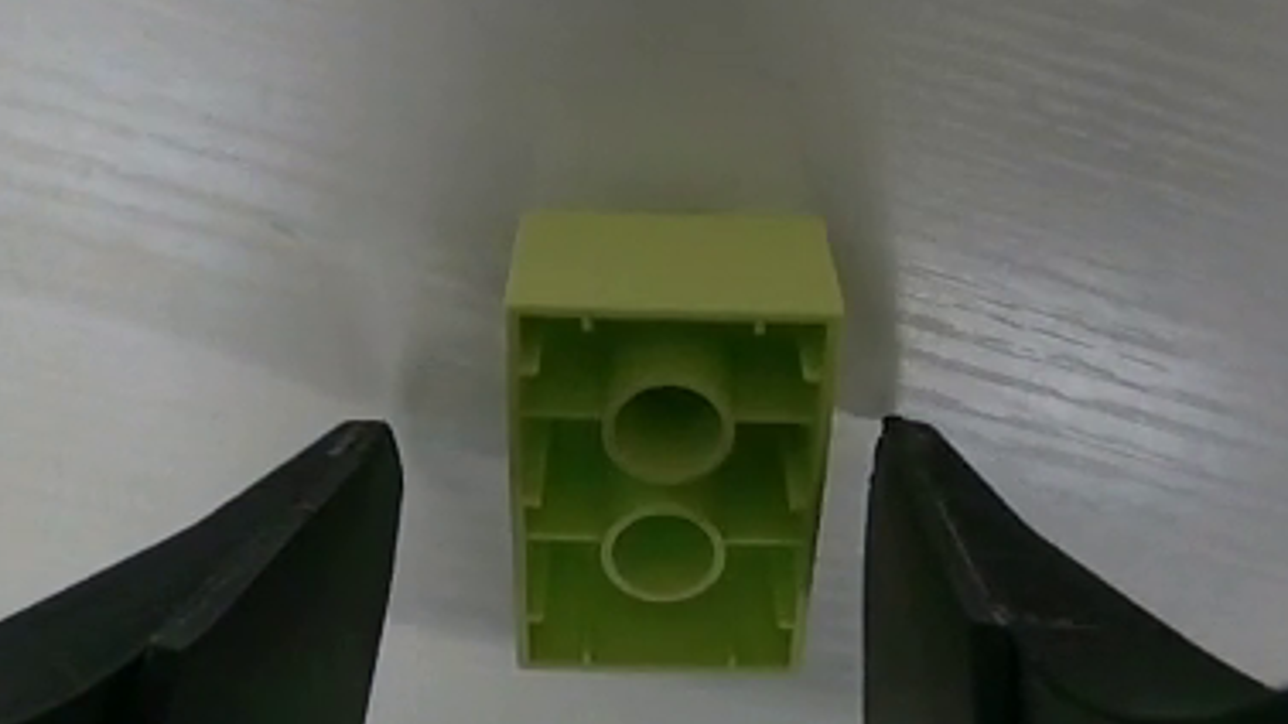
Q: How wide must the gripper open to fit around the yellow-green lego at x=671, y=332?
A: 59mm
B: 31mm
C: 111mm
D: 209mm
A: B
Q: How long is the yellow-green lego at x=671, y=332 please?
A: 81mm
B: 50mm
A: B
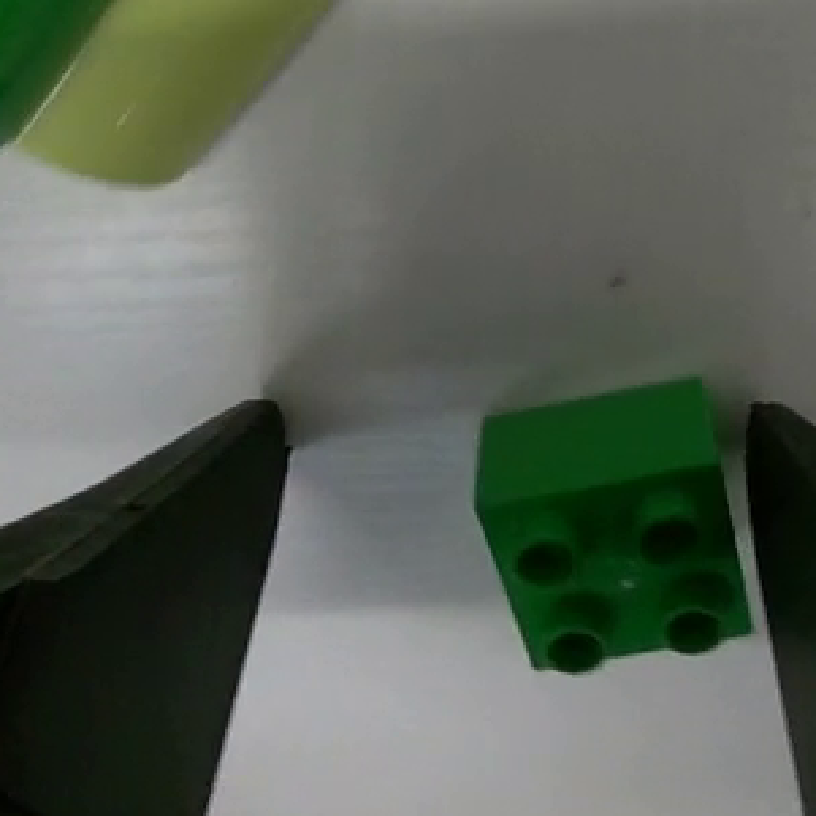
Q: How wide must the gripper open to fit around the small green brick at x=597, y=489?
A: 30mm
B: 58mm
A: A
